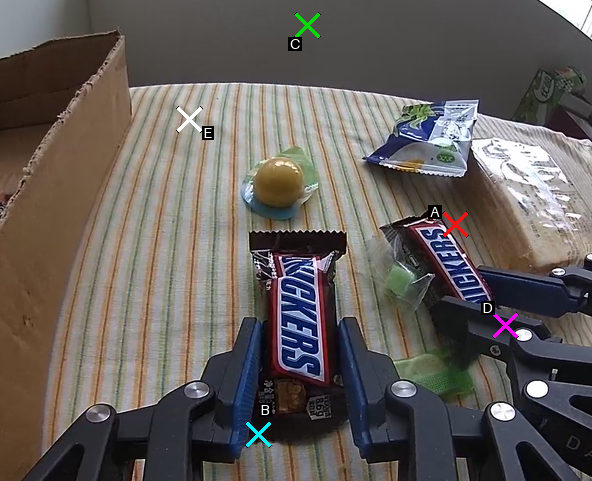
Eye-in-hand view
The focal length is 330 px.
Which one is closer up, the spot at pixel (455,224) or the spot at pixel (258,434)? The spot at pixel (258,434).
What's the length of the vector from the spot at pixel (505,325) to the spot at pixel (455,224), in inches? Approximately 3.6 inches.
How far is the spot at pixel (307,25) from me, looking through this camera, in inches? Approximately 22.1 inches.
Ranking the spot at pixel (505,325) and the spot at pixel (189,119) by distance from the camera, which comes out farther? The spot at pixel (189,119).
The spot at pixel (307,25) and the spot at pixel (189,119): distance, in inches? Approximately 19.9 inches.
